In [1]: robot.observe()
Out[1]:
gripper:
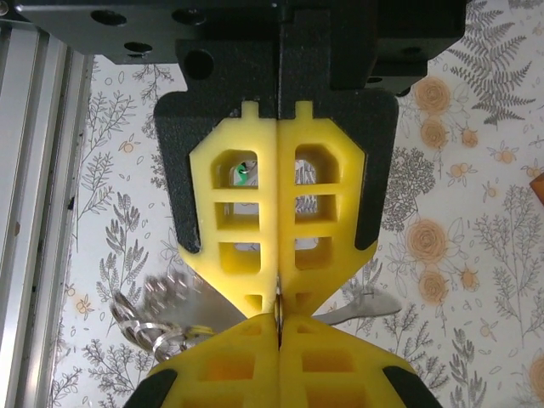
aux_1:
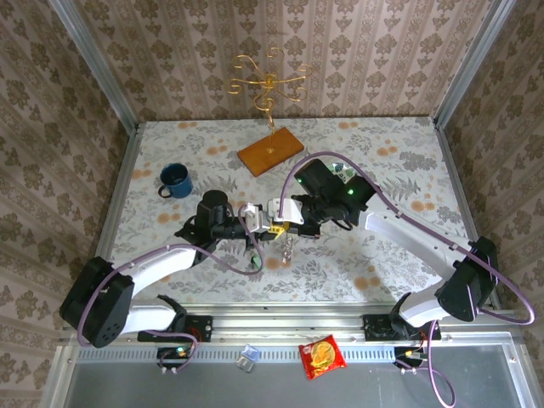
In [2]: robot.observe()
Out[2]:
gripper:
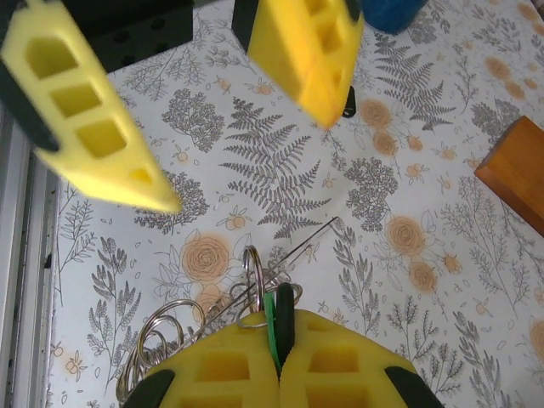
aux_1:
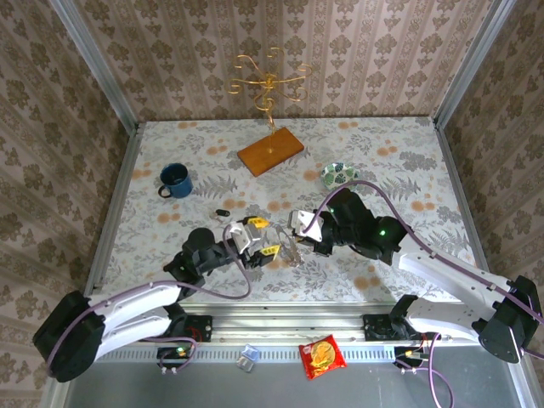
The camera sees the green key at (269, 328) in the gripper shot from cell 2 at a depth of 8 centimeters.
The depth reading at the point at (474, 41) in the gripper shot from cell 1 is 35 centimeters.
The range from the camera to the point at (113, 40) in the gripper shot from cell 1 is 8 centimeters.
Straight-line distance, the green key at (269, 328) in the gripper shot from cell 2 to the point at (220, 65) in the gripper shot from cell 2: 34 centimeters.
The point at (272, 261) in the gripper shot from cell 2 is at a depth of 29 centimeters.
